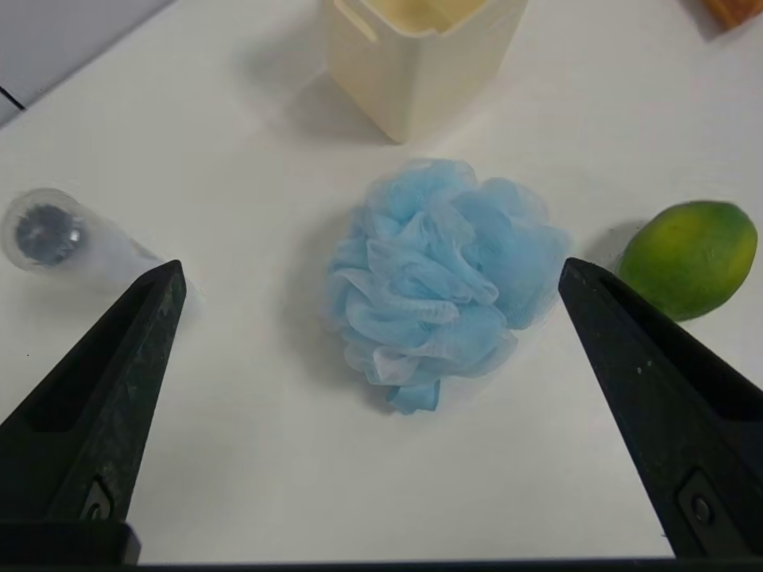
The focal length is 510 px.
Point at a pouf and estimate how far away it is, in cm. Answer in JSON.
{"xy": [444, 279], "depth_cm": 25.8}
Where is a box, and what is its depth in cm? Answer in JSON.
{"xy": [417, 71], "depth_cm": 29.8}
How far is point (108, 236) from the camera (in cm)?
25.2
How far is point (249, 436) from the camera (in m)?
0.347
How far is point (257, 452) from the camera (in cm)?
34.5
